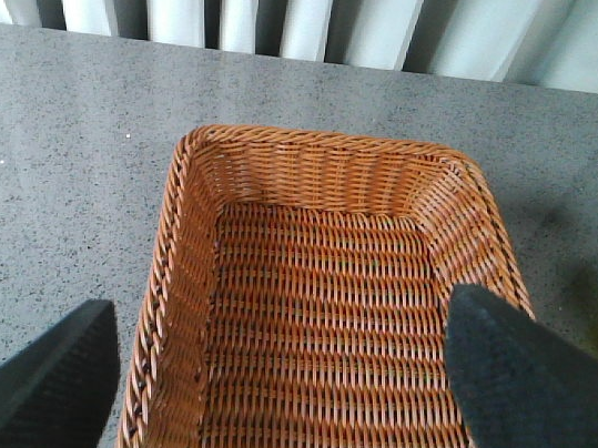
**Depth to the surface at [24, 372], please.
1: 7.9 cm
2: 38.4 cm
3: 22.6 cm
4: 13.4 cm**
1: 7.9 cm

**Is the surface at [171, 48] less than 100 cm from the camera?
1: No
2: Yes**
2: Yes

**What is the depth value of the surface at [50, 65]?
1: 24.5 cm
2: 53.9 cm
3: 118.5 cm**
2: 53.9 cm

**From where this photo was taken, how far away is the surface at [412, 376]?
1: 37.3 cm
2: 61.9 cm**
1: 37.3 cm

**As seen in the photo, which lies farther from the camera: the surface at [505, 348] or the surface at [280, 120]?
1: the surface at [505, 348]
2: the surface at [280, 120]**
2: the surface at [280, 120]

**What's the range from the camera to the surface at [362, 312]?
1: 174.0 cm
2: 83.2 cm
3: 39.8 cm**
3: 39.8 cm

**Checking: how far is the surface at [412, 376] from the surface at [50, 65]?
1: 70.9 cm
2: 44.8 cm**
2: 44.8 cm

